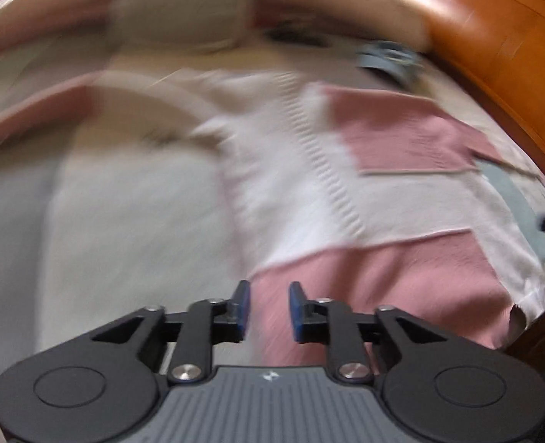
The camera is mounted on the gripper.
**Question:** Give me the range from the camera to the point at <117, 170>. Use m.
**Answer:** 0.27 meters

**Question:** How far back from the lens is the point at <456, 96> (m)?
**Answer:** 0.69 meters

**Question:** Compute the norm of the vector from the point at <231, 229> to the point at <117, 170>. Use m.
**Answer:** 0.14 meters

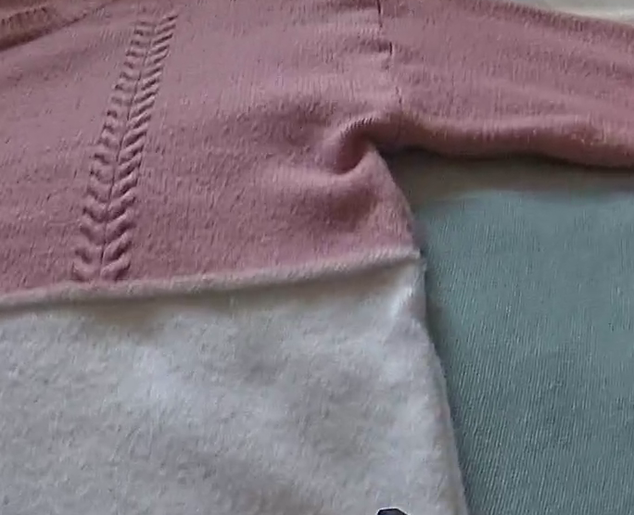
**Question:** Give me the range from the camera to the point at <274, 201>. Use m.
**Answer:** 0.25 meters

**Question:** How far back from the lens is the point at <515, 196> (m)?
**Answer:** 0.26 meters

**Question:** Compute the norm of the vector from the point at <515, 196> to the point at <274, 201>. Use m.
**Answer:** 0.09 meters

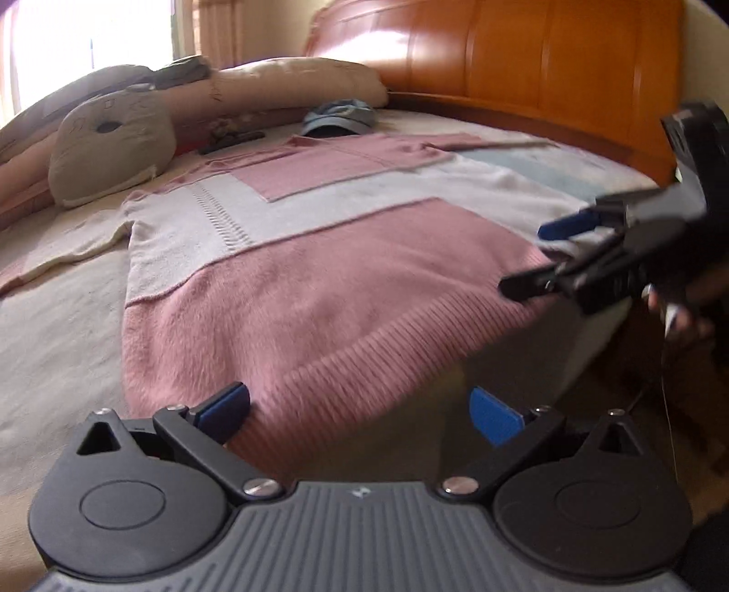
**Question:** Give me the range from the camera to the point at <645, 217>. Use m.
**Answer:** 0.15 meters

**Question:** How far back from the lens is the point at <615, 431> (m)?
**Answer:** 0.07 meters

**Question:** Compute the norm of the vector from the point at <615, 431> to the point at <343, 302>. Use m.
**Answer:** 0.16 meters

